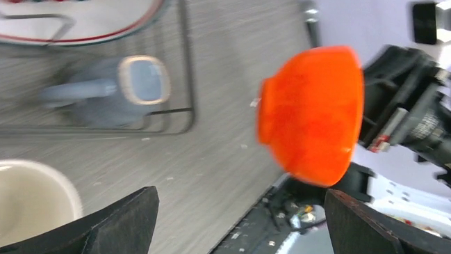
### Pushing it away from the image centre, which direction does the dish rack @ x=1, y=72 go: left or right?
left

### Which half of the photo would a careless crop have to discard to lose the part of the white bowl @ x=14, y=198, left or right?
left

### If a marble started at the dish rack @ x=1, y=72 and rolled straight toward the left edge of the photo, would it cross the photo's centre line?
no

